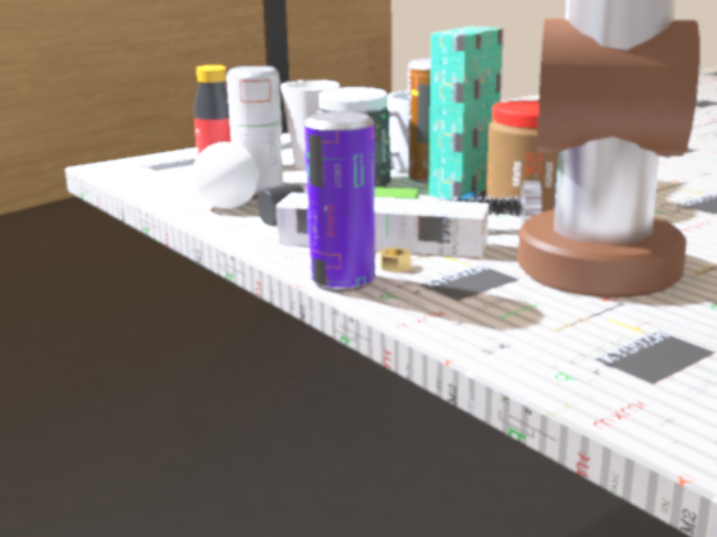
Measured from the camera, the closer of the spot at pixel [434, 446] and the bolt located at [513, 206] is the bolt located at [513, 206].
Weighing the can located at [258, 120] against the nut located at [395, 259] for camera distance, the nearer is the nut.
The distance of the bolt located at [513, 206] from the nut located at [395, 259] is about 6 in.
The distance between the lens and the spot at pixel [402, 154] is 41 in.
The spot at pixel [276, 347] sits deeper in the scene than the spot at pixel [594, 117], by 85 in.
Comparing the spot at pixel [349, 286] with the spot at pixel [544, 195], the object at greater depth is the spot at pixel [544, 195].
